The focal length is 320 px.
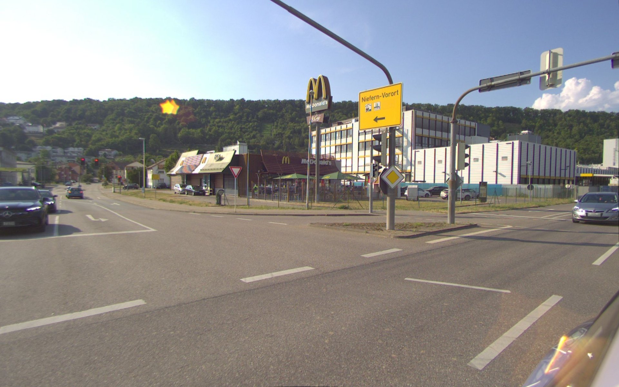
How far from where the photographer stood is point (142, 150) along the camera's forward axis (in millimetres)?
44210

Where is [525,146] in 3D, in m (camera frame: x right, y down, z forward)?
(37.41, -7.15, 54.39)

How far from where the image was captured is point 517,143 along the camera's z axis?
5395 centimetres

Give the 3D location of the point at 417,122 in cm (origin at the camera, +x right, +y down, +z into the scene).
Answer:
(2533, -1475, 7235)

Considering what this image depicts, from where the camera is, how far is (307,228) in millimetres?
12421

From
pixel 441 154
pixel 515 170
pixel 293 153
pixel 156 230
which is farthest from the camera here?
pixel 441 154

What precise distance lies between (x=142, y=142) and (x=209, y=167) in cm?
980

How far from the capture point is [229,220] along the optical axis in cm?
1611

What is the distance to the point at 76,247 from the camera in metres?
8.33

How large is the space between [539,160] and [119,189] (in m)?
77.9

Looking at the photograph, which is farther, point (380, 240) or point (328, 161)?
point (328, 161)

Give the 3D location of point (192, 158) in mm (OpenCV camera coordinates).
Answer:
(-18175, -4891, 51659)

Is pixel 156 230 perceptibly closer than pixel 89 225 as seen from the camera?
Yes

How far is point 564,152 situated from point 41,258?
8046 cm

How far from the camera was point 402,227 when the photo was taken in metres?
11.5

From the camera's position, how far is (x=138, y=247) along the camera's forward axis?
8.24 m

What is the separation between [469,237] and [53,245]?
12188 millimetres

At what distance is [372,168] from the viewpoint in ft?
66.1

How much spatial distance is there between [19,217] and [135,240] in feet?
15.4

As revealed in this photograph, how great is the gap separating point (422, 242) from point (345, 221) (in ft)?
21.9

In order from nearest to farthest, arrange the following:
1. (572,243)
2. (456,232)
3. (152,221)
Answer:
(572,243) < (456,232) < (152,221)

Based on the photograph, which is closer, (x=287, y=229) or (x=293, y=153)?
(x=287, y=229)

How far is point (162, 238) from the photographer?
9837 millimetres
